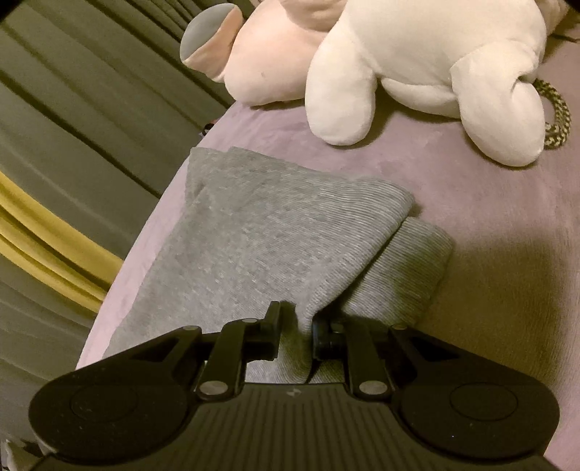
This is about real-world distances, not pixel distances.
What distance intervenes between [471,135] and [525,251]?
77 millimetres

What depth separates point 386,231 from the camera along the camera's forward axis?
0.121 metres

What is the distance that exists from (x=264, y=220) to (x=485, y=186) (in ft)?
0.462

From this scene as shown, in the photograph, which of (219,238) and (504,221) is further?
(219,238)

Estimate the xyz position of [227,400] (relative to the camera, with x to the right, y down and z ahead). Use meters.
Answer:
(-0.016, 0.034, 0.054)

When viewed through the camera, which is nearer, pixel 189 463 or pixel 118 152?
pixel 189 463

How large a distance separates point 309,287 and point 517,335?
10.5 centimetres

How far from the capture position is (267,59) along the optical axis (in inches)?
9.17

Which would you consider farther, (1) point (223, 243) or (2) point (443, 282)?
(1) point (223, 243)

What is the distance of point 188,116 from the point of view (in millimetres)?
994

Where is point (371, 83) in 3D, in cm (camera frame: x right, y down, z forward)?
(5.4, -12.3, 16.2)

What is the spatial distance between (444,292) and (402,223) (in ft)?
0.134

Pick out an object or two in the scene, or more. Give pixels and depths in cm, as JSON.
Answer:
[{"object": "white plush toy", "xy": [428, 58], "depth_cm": 11.5}, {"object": "pink plush toy", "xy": [268, 62], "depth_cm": 23.5}, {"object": "sweatpants", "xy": [254, 246], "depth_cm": 16.8}]

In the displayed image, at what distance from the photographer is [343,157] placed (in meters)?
0.203

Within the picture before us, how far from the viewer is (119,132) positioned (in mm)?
834

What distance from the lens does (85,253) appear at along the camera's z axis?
0.885 m

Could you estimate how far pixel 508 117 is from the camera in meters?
0.095

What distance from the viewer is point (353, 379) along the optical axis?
0.061 metres
